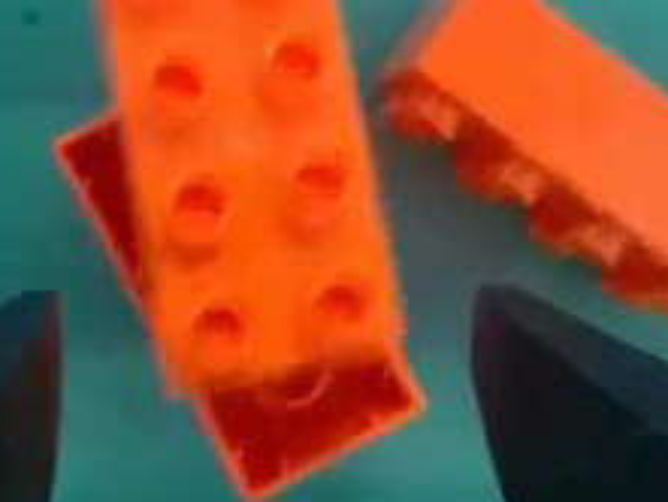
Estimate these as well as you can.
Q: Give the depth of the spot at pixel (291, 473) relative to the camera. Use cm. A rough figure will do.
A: Depth: 14 centimeters.
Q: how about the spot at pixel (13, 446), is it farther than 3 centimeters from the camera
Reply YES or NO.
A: YES
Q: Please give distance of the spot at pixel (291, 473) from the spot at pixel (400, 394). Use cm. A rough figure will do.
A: About 2 centimeters, straight-line.
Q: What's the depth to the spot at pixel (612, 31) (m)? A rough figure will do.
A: Maybe 0.19 meters.
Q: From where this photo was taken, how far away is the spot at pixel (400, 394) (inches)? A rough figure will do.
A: Roughly 5 inches from the viewpoint.
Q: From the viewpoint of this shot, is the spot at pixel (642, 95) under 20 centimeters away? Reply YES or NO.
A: YES
